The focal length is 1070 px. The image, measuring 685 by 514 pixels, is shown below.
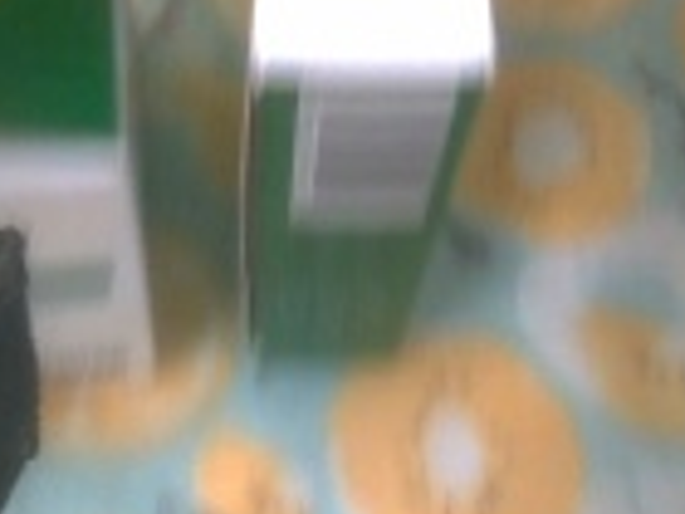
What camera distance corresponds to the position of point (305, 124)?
13.1 centimetres

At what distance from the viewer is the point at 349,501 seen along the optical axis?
0.191 metres

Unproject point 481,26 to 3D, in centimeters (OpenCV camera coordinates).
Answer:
(1.6, -2.7, 12.6)

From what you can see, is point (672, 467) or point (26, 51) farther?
point (672, 467)

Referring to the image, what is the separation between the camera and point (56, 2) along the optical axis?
0.142 m

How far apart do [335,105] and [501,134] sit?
108 millimetres

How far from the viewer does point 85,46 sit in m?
0.139

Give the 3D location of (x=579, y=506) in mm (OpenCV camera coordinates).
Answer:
(43, 45, 194)

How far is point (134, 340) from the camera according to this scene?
18.1 centimetres

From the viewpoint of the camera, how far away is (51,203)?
138 millimetres

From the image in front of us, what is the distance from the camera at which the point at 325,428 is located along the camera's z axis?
196 millimetres

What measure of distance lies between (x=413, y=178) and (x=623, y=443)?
8.4 centimetres

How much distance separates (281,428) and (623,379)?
0.067 m

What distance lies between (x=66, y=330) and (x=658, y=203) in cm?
12.7

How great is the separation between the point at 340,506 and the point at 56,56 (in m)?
0.095

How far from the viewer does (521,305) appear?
0.694 ft

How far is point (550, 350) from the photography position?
20.8cm

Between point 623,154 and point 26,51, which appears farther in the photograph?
point 623,154

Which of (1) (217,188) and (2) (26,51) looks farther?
(1) (217,188)

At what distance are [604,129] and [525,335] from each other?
54 millimetres

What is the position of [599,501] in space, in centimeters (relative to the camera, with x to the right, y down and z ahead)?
(4.6, 4.4, 19.4)
